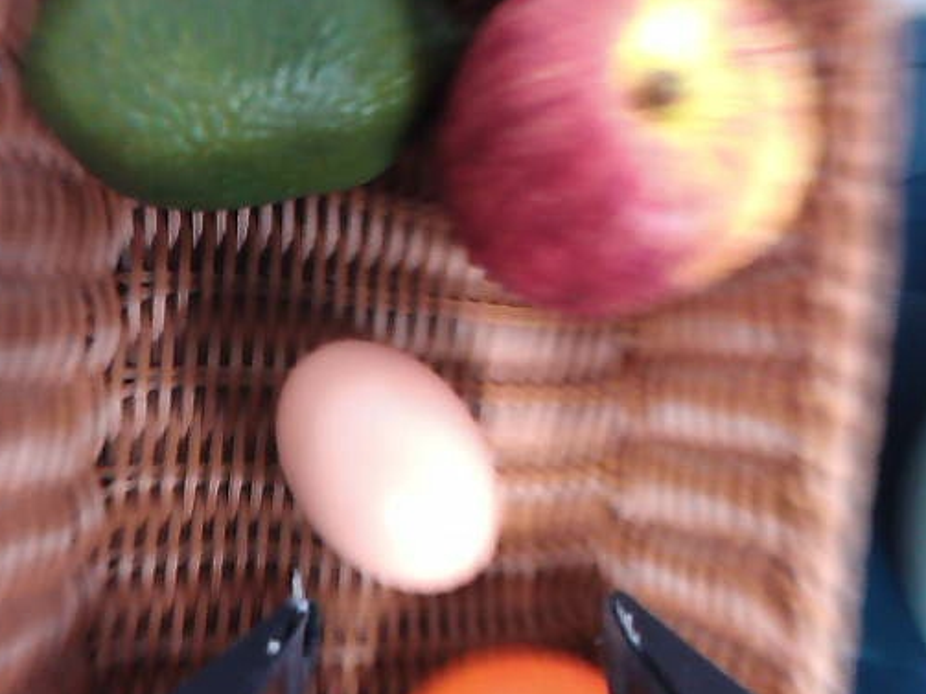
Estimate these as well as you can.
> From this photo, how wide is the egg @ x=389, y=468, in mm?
approximately 43 mm
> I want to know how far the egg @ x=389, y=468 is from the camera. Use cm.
approximately 17 cm
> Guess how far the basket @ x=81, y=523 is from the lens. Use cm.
approximately 19 cm
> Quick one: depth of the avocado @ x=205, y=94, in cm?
approximately 15 cm
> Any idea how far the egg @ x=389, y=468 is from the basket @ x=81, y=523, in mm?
approximately 75 mm
